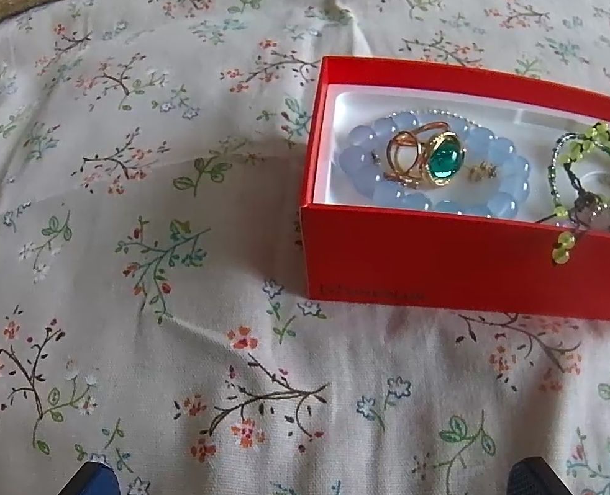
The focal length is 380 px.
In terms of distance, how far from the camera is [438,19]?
303 millimetres

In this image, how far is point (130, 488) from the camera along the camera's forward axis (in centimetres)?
14.2

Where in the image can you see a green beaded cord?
(589,139)

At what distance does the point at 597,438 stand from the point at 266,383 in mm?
137

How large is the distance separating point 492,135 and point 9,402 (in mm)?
241

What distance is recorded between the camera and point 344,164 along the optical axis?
173 mm

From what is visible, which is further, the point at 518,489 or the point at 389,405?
the point at 389,405

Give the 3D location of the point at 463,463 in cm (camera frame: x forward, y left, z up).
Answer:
(14.6, -5.9, -7.8)

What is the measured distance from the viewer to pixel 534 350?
0.17 meters

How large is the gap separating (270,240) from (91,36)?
295mm

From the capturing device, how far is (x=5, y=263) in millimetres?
212

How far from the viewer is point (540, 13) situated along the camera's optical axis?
1.016 feet

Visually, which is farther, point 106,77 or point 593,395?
point 106,77

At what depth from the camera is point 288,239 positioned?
0.661ft

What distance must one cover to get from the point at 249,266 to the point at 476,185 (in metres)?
0.10

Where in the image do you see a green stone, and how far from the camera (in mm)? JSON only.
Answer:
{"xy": [443, 162], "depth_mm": 168}

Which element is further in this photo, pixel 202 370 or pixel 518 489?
pixel 202 370

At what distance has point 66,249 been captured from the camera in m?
0.21

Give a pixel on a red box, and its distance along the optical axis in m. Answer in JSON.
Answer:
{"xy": [495, 273], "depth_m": 0.155}

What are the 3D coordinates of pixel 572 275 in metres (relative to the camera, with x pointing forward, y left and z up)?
(0.149, -0.099, -0.007)

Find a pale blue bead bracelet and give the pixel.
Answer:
(495, 152)
